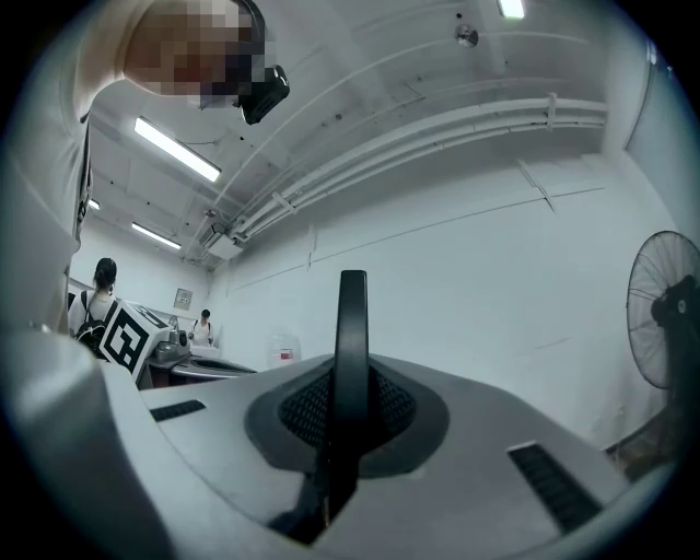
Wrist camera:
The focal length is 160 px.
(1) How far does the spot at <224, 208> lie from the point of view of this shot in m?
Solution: 2.31
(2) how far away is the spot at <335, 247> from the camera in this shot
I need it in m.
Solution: 1.73
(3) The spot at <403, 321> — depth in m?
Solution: 1.15
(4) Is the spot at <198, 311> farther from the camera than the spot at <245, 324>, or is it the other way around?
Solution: spot at <198, 311>
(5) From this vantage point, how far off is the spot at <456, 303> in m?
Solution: 1.00
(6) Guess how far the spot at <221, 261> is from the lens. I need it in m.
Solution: 3.61
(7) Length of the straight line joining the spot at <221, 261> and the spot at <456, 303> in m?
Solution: 4.85
